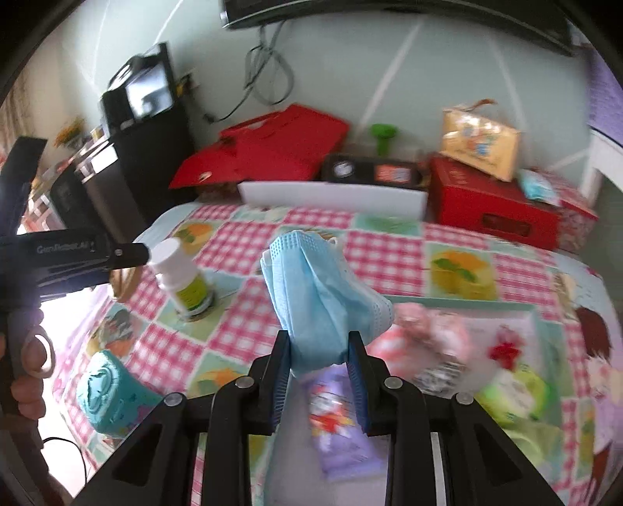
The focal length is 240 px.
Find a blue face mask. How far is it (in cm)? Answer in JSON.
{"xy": [321, 301], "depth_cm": 12.5}
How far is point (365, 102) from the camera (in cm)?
54.6
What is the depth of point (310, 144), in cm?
47.0
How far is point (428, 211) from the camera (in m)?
0.51
